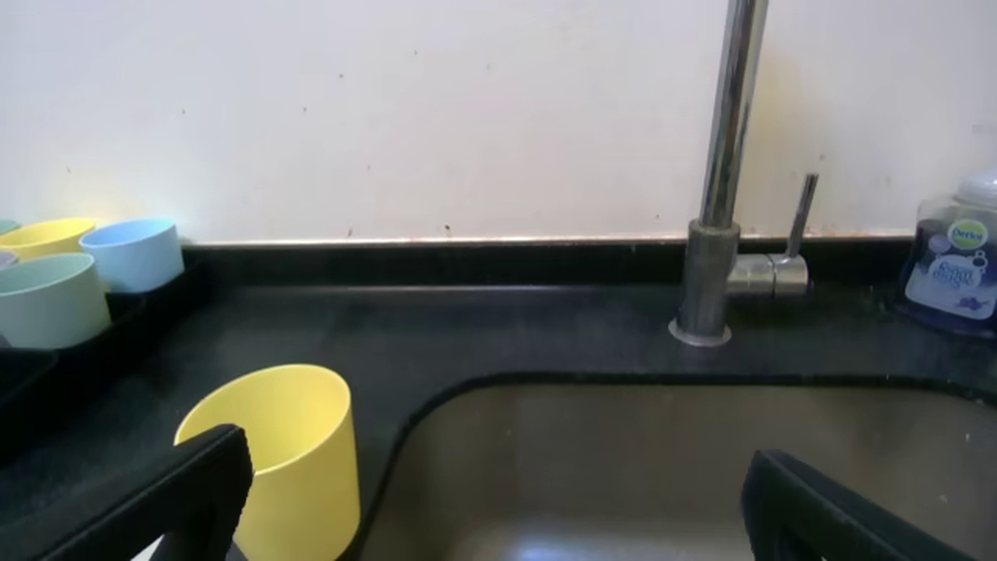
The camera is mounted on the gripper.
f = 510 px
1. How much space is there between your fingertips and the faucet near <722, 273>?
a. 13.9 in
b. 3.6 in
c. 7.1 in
a
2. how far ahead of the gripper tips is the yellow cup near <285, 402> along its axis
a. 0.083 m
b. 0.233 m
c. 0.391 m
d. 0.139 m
d
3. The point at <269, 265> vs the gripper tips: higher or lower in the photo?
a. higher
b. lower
a
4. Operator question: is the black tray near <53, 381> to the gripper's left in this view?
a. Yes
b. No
a
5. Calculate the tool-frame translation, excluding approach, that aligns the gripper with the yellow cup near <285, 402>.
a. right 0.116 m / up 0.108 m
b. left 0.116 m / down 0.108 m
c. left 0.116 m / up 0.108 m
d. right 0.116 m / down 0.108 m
b
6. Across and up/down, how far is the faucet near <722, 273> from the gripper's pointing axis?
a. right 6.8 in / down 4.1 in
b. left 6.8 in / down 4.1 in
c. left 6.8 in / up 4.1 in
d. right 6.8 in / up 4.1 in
a
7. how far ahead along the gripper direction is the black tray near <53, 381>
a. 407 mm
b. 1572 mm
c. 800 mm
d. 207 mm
d
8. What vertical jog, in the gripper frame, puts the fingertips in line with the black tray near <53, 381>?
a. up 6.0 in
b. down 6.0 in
b
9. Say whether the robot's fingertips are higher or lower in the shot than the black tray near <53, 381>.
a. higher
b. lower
b
